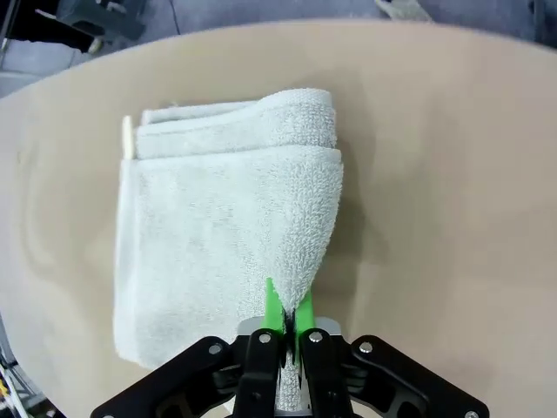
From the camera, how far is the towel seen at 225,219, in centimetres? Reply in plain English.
The distance from the camera to the towel seen at 225,219 is 16.3 centimetres.
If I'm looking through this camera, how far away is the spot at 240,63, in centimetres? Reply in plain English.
The camera is separated from the spot at 240,63 by 18.9 centimetres.
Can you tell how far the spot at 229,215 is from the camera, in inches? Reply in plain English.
The distance from the camera to the spot at 229,215 is 6.4 inches.
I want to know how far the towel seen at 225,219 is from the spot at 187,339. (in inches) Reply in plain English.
The segment joining the towel seen at 225,219 and the spot at 187,339 has a length of 3.3 inches.
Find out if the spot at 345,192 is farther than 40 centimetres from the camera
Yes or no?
No
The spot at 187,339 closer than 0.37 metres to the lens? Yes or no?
Yes
